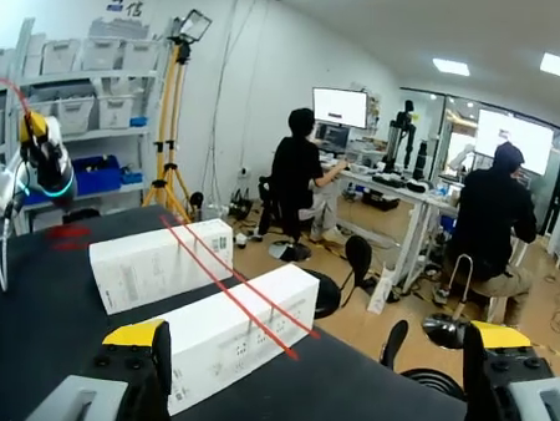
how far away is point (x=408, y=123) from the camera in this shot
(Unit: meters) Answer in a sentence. Point (x=408, y=123) appears at a camera distance of 3.47 meters.
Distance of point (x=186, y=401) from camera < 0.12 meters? no
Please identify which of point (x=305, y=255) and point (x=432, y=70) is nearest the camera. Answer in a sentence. Between point (x=432, y=70) and point (x=305, y=255), the nearer to the camera turns out to be point (x=305, y=255).
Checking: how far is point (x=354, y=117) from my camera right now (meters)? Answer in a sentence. Along the camera's viewing axis, point (x=354, y=117) is 2.30 meters out.
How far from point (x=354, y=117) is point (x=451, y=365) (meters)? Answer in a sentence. A string stretched from point (x=451, y=365) to point (x=354, y=117) would measure 2.18 meters.
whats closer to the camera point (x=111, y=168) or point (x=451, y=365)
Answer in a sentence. For point (x=111, y=168) versus point (x=451, y=365), closer to the camera is point (x=451, y=365).
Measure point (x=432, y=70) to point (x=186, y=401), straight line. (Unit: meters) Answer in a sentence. As the crow flies, point (x=432, y=70) to point (x=186, y=401) is 5.42 meters.
